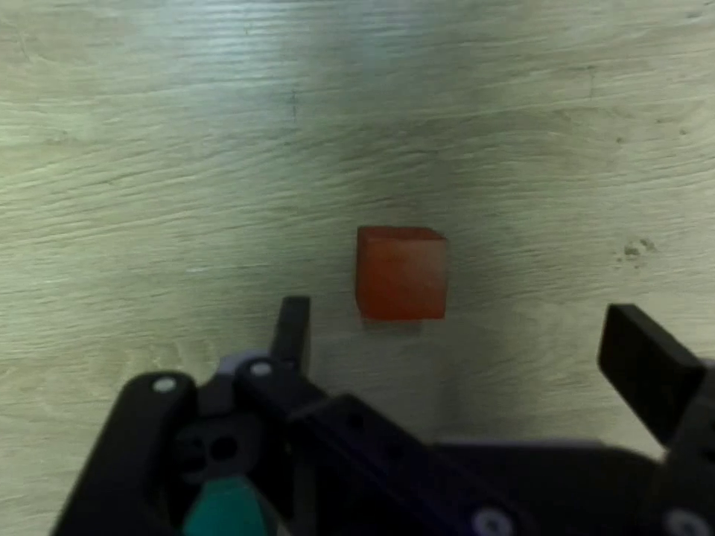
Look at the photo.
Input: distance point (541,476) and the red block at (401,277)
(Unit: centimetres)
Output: About 17.7 centimetres.
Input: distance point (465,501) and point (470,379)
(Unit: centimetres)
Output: About 25.9 centimetres.
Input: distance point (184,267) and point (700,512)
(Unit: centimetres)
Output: About 26.0 centimetres.
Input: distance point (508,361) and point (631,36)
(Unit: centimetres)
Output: About 19.0 centimetres.
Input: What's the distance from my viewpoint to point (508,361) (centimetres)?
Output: About 32.7 centimetres.
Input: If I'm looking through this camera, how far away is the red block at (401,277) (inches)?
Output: About 10.4 inches.
